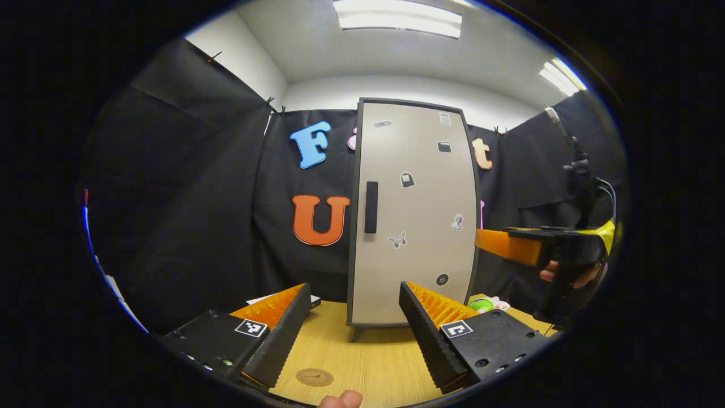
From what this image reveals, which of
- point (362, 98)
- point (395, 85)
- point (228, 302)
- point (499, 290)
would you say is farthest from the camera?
point (395, 85)

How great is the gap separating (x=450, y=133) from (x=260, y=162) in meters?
1.031

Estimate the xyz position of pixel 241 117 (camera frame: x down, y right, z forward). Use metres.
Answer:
(-0.602, -0.714, 0.782)

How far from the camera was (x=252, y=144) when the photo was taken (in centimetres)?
89.3

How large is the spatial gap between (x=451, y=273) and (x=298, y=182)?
36.27 inches

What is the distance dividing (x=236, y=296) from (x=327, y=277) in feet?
1.845

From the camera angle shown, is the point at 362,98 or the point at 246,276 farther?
the point at 246,276

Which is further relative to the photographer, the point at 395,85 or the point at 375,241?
the point at 395,85

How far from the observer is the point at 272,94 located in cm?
142.4

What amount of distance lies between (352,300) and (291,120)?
125.5 cm

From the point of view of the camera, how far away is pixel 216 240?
687mm

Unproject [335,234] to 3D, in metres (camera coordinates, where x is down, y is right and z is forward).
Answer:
(0.171, -0.135, 0.937)

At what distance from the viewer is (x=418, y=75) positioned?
1485 mm

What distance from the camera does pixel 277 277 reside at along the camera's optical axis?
90.9 cm

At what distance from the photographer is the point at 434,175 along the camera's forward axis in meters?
0.507

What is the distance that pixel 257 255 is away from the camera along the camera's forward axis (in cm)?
90.2

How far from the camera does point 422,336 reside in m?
0.079

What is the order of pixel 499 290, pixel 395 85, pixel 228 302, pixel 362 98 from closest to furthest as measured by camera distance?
pixel 362 98
pixel 228 302
pixel 499 290
pixel 395 85

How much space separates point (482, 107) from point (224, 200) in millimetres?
2409

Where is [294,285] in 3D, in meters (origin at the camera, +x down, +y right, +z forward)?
(0.513, -0.377, 0.891)

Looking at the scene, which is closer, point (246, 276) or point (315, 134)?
point (246, 276)

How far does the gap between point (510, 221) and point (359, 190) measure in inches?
44.80

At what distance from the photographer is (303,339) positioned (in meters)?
0.460
